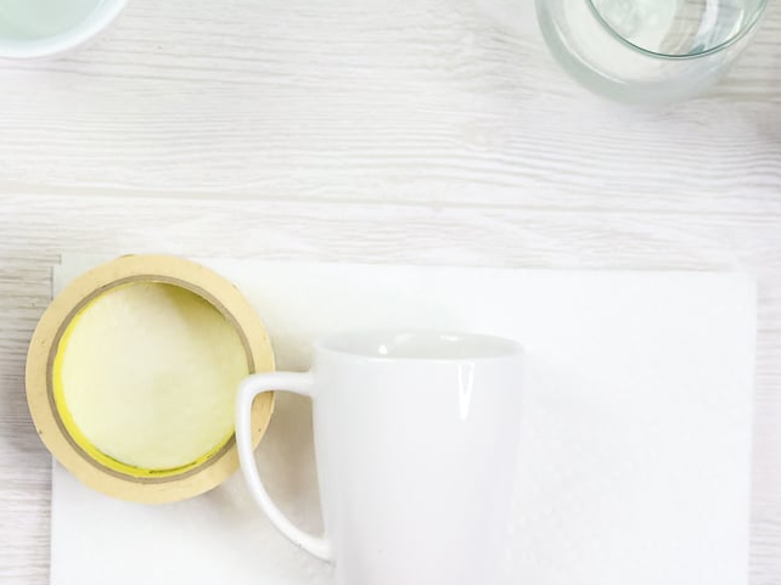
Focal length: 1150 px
Input: the white ceramic mug seen at (404,466) further than 50 centimetres from cam
Output: no
Input: Give the depth of the roll of tape seen at (59,387) relative to the camera. Report lengths in cm.
Output: 44.2
Input: Find the distance between the white paper towel seen at (576,485) and the camera. Report lengths in cm.
Output: 48.1
Input: What's the distance from my viewpoint to pixel (638,184)? Report lengths in cm.
Output: 48.5
Input: Camera-to-pixel (9,575) range? Report lengths in cm.
Output: 48.5
Input: depth from camera for pixel (605,373)
Report lengths in cm.
Output: 48.0
Input: Need depth of pixel (271,273) from the camera. Report lengths in cm.
Output: 47.5
